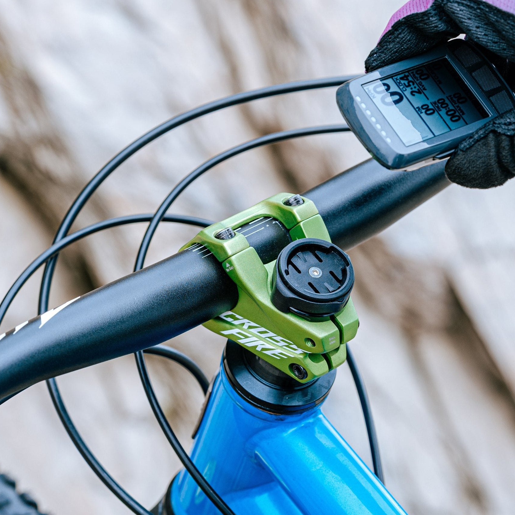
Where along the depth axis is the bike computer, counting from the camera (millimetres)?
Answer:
420 mm
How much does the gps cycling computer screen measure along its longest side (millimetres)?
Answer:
57 mm
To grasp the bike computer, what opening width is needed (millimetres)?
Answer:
53 mm
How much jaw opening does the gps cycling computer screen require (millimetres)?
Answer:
39 mm
